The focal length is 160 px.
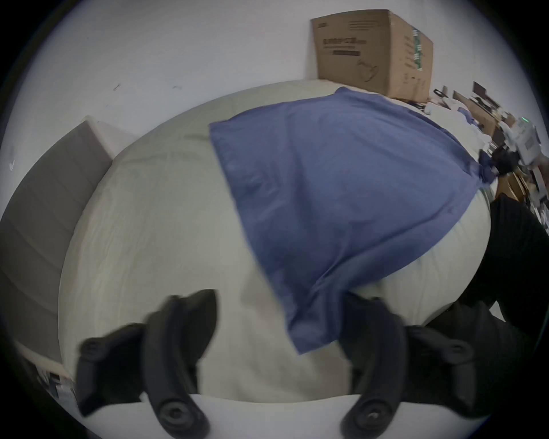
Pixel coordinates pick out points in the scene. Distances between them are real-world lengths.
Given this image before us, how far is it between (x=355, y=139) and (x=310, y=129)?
93mm

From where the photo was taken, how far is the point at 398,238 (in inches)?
5.36

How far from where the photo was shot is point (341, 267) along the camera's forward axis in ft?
0.426

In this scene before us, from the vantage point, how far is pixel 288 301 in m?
0.123

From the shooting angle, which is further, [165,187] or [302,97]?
[302,97]

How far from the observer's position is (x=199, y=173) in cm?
25.3

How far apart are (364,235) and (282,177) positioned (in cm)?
12.5

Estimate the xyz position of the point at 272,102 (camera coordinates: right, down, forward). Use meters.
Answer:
(-0.006, -0.392, 0.450)

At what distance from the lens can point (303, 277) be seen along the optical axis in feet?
0.436

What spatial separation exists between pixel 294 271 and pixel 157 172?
35.8 cm

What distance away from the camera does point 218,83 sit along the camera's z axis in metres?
0.699

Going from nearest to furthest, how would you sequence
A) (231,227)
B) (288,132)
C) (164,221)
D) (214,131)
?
(231,227) < (164,221) < (288,132) < (214,131)

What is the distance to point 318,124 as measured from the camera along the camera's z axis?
300 mm

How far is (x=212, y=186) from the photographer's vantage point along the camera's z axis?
0.225 meters

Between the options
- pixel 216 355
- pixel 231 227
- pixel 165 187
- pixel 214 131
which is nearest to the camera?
pixel 216 355

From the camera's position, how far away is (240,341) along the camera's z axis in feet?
0.363

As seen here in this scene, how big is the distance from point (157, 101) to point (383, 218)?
45.43 inches

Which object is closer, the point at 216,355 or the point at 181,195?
the point at 216,355

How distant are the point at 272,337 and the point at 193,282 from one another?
95 mm

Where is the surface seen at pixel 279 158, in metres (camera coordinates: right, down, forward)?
(0.007, -0.095, 0.237)

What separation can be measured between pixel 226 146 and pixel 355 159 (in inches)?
9.25

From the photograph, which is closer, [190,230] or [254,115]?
[190,230]

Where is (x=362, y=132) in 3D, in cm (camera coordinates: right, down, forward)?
(17.7, -17.7, 26.5)
